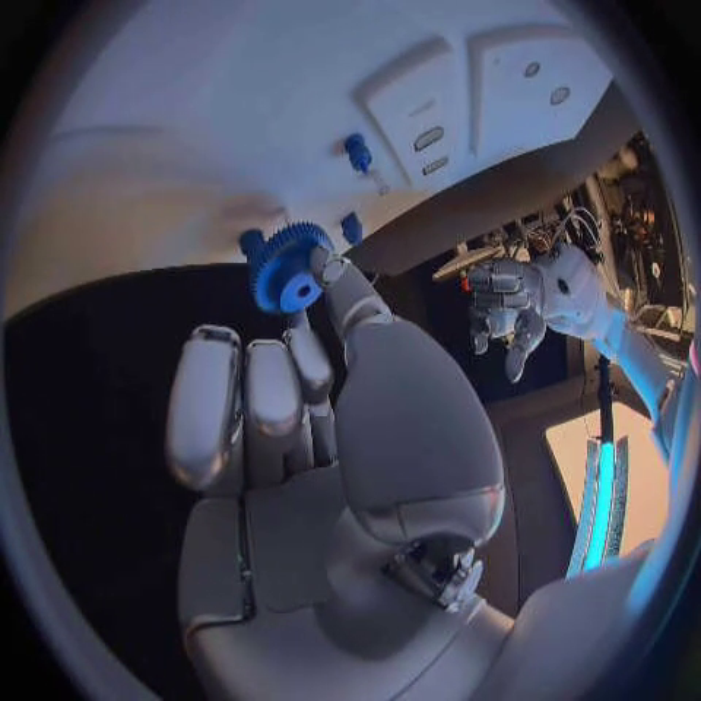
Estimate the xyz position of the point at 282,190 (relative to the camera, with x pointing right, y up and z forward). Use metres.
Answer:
(-0.045, 0.091, 0.119)

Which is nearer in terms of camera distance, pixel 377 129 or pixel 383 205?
pixel 377 129

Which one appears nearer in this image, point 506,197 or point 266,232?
point 266,232

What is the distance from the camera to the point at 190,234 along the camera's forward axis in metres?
0.107

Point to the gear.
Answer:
(289,267)

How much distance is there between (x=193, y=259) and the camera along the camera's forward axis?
0.435 feet

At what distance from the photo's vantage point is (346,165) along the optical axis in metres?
0.119

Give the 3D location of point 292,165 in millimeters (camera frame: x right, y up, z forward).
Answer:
(-33, 93, 102)

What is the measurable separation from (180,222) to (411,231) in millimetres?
309

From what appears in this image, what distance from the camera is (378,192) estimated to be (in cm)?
16.2

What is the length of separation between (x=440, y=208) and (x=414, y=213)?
4.4 centimetres

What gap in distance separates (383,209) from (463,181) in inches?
4.02

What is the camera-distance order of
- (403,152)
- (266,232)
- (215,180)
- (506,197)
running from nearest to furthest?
(215,180) < (403,152) < (266,232) < (506,197)

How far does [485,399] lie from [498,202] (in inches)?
105.64

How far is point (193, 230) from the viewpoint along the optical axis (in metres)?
0.106

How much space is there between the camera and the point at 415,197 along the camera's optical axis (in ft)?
0.629

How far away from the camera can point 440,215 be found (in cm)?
25.7

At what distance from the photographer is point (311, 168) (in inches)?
4.35
